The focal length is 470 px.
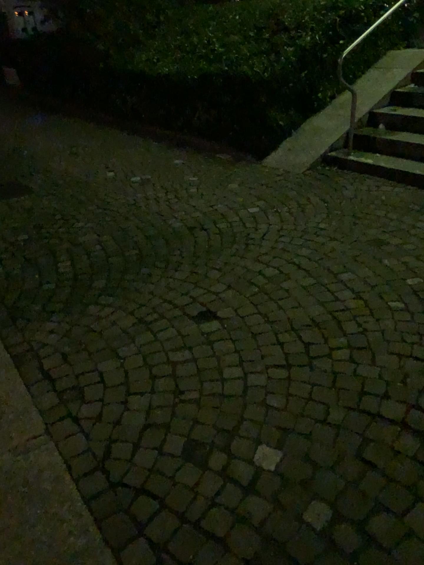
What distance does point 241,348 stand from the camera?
2199 millimetres

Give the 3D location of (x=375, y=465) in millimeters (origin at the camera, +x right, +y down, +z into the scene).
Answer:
(557, 642, 1582)

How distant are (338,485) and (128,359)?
1085 millimetres

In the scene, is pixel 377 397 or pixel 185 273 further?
pixel 185 273

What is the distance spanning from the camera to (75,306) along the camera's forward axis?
269 centimetres

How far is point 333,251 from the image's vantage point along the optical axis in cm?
301

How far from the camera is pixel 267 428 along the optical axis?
1.76m

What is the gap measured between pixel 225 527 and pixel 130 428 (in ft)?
1.84

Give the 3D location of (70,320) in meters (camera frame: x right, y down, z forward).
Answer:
(-0.77, 0.24, 2.56)

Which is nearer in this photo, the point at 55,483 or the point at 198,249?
the point at 55,483

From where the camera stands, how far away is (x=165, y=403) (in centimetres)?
192

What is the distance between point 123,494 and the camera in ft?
5.08

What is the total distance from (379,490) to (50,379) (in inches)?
56.1

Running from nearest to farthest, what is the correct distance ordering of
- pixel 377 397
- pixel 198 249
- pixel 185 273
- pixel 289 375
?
pixel 377 397 → pixel 289 375 → pixel 185 273 → pixel 198 249

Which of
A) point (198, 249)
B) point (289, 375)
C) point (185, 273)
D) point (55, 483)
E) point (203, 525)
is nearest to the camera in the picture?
point (203, 525)

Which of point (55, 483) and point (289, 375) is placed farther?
point (289, 375)

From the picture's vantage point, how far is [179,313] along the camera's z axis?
2.52 metres

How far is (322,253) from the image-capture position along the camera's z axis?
2.99 metres

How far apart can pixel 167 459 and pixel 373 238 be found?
2.16 metres

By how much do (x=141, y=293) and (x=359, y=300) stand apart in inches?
48.4

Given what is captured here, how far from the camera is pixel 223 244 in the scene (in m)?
3.23

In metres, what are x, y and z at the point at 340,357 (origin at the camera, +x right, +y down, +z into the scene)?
(0.57, 0.36, 2.07)

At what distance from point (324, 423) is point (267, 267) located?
4.22 ft
